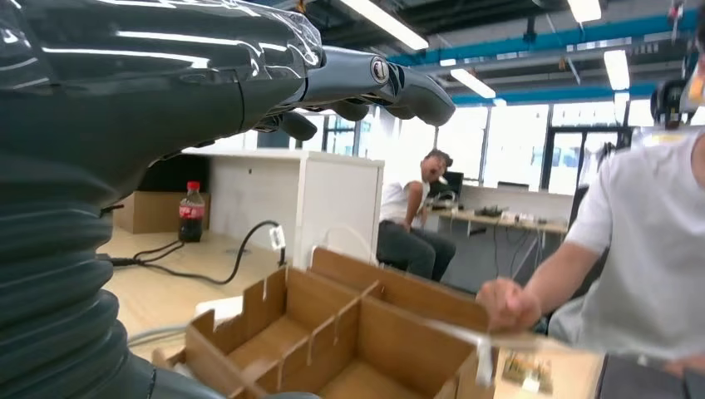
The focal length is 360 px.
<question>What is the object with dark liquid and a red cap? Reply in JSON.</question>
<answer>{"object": "bottle"}</answer>
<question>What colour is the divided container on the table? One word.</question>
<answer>Brown</answer>
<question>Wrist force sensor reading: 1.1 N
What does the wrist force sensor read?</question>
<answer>The wrist force sensor reads 1.1 N.</answer>
<question>Which one is more distant from the lens: pixel (x=160, y=169) or pixel (x=379, y=331)?</question>
<answer>Pixel (x=160, y=169)</answer>
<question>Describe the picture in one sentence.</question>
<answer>A dark robotic hand reaches over a table with a divided cardboard box and a drink bottle in an office, while one person sits in the background and another in a white shirt is close by on the right.</answer>
<question>I need the actual distance from the box at pixel (x=400, y=328) to pixel (x=160, y=169), not the on-screen one. Measure in cm.</question>
<answer>90.2 centimeters</answer>
<question>I need to know: is the box at pixel (x=400, y=328) over 10 centimeters from the camera?</question>
<answer>Yes</answer>
